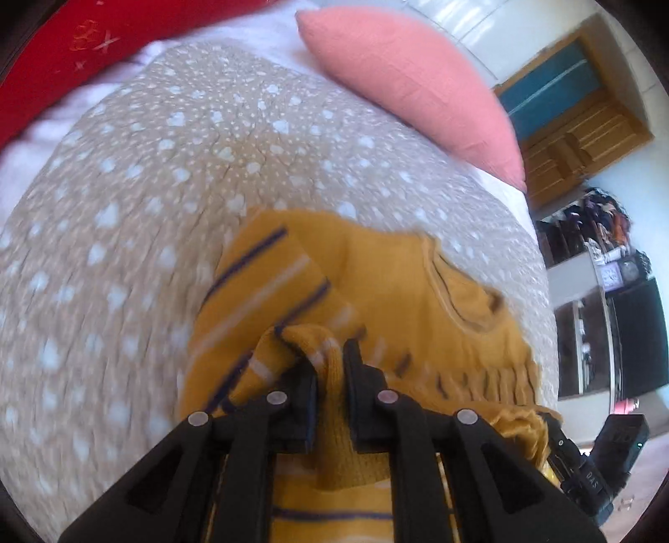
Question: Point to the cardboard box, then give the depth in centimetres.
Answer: Not in this picture.

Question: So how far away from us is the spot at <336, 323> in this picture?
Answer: About 14.7 cm.

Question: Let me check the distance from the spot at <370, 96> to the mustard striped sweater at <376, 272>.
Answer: About 24.9 cm.

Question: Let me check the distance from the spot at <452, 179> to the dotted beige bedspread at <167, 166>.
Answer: About 35.3 cm.

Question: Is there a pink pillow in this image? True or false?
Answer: True.

